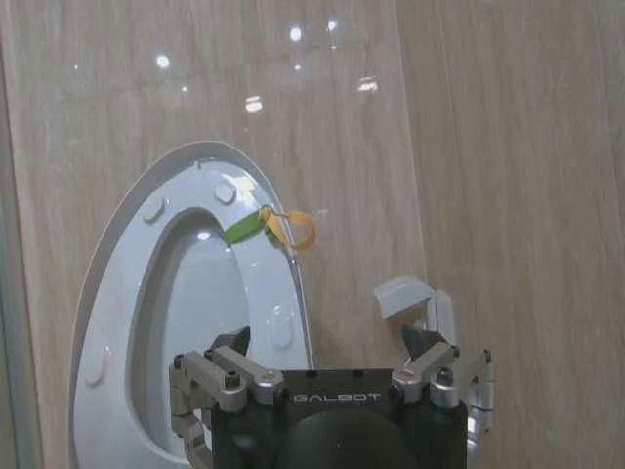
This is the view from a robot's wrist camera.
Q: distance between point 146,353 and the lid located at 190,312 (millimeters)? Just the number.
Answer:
85
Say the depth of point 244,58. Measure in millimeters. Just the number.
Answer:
848
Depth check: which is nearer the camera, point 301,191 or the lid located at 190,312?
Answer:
lid located at 190,312
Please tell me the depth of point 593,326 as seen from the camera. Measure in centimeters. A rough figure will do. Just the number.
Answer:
34
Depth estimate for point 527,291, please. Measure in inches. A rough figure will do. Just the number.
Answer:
17
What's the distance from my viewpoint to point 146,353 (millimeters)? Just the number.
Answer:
519
